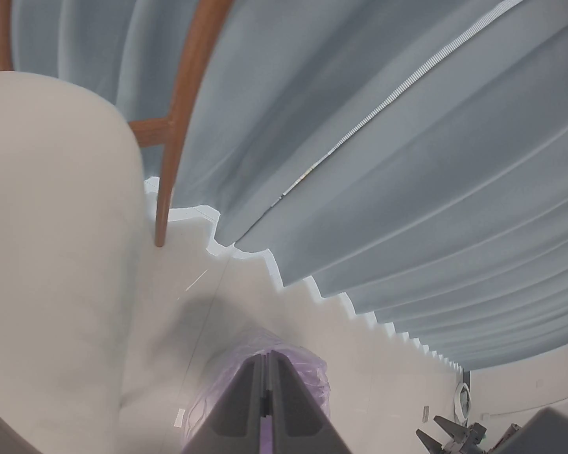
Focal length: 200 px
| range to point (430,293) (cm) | 58.9 |
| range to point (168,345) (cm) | 39.4 |
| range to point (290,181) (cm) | 38.1 |
